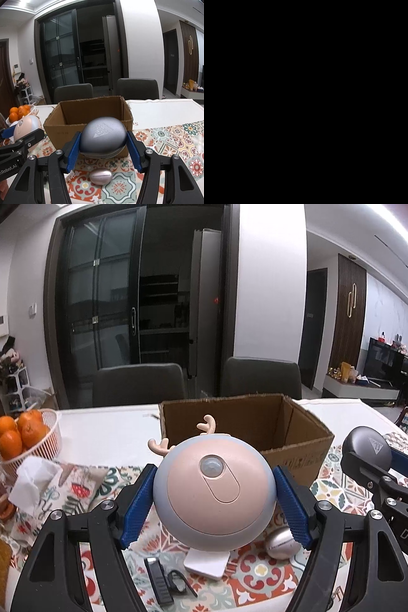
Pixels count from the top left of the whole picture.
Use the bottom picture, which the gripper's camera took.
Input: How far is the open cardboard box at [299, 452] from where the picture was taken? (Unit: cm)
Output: 21.3 cm.
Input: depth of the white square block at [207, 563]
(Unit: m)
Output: 0.186 m.
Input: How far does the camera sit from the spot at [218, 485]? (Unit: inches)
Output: 3.3 in.
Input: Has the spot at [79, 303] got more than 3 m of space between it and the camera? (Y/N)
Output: N.
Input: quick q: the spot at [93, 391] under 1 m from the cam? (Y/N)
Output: Y.
